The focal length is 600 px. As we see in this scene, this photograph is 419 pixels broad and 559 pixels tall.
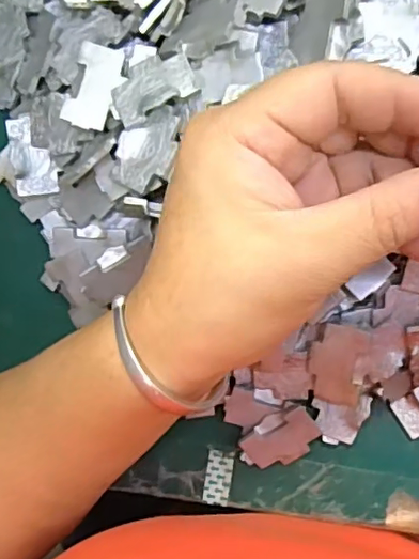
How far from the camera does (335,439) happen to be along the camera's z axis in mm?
276

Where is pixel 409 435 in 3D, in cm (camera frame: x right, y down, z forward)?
(9.4, 7.4, 27.2)

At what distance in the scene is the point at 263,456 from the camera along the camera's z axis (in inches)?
10.94

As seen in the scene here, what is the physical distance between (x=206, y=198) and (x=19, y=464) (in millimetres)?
126

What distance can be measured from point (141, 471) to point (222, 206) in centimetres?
17.0

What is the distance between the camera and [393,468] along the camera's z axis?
27.4 cm

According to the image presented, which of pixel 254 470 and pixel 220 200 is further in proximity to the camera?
pixel 254 470

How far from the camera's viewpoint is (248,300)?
0.573 ft

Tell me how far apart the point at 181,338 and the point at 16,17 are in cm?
20.5

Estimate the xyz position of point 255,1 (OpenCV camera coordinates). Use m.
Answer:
(0.019, -0.109, 0.256)

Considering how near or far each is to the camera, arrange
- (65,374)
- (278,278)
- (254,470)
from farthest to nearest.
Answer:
(254,470) > (65,374) > (278,278)

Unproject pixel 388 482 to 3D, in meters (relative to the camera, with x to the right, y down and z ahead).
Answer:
(0.085, 0.097, 0.274)

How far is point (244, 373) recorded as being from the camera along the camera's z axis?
28.0 centimetres

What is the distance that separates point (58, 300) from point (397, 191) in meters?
0.19

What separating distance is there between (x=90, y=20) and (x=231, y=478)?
0.732 feet

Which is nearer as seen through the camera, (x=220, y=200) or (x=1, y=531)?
(x=220, y=200)

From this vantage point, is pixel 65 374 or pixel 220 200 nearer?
pixel 220 200

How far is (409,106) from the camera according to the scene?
0.17 meters

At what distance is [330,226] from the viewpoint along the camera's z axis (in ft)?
0.56

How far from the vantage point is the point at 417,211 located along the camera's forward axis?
6.81 inches

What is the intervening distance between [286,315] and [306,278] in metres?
0.01

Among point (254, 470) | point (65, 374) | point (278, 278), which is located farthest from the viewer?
point (254, 470)

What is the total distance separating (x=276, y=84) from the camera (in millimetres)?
175
